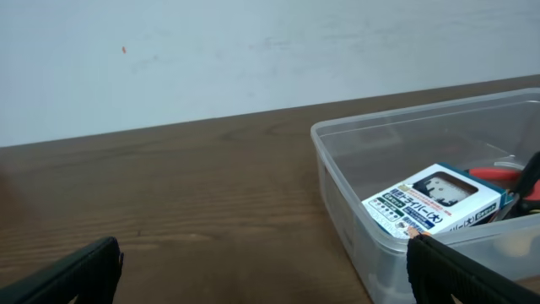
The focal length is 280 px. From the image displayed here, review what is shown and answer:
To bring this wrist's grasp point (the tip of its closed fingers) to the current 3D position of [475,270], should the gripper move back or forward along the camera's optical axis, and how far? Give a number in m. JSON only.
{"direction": "back", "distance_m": 0.029}

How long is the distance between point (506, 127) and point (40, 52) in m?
0.776

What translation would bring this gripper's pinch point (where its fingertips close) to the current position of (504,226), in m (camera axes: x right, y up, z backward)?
(0.164, -0.018, -0.094)

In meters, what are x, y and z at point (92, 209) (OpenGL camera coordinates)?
(-0.254, -0.079, -0.383)

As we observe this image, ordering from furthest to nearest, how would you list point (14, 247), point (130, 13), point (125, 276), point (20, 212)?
point (130, 13), point (20, 212), point (14, 247), point (125, 276)

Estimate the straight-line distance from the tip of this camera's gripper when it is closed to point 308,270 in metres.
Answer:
0.198

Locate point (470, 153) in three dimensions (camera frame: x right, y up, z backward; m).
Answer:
(0.278, -0.001, -0.381)

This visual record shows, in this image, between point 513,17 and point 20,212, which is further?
point 513,17

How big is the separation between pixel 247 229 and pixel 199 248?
0.058m

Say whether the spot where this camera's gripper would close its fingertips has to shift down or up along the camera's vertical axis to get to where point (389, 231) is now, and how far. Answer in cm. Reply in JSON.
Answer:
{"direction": "down", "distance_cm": 4.1}

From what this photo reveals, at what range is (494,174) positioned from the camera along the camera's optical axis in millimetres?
342

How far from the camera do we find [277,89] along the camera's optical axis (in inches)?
22.86

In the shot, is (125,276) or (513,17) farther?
(513,17)

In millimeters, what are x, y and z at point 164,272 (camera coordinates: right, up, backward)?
(-112, -125, -284)

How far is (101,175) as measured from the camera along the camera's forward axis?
17.97 inches

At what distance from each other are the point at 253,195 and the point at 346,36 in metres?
0.368

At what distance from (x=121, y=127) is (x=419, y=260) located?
64.5cm

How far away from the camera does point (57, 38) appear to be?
0.500m

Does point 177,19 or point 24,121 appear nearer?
point 177,19

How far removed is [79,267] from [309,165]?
14.58 inches

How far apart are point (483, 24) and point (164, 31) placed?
2.073 ft

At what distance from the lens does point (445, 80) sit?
60.3 cm

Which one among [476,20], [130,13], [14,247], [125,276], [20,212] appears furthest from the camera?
[476,20]

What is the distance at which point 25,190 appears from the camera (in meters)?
0.438

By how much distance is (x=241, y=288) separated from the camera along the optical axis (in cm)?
26.2

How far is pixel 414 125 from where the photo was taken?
0.348 meters

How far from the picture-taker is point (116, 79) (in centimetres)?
54.6
